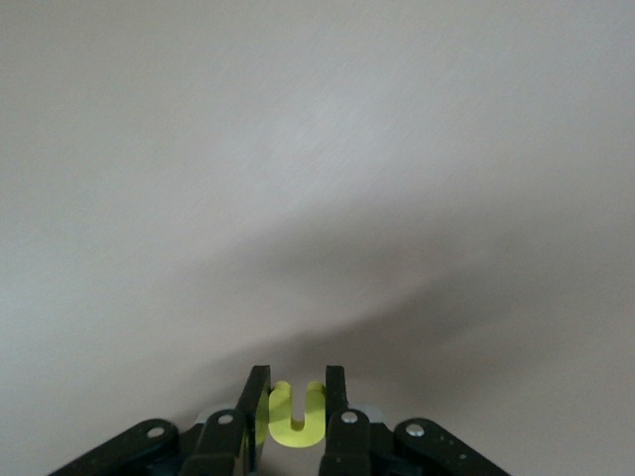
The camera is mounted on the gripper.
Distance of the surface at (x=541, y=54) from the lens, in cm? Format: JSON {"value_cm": 19.1}
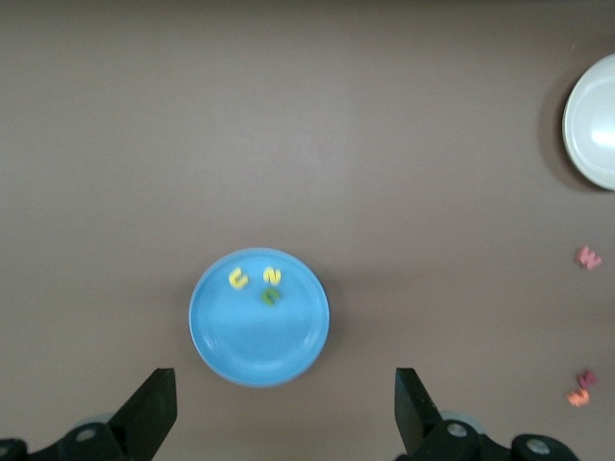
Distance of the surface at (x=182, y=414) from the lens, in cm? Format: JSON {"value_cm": 56.0}
